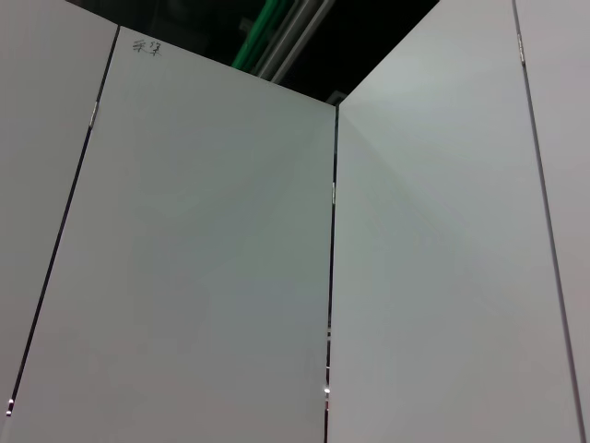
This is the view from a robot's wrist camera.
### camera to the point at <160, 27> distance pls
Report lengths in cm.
Estimated at 259.6 cm.

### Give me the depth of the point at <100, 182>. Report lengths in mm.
It's 773 mm away.

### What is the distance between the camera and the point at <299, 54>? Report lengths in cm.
The point at <299, 54> sits about 241.2 cm away.

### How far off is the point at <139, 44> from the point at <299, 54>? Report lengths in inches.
About 63.2 in, straight-line.

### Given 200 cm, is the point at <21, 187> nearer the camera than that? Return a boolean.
true

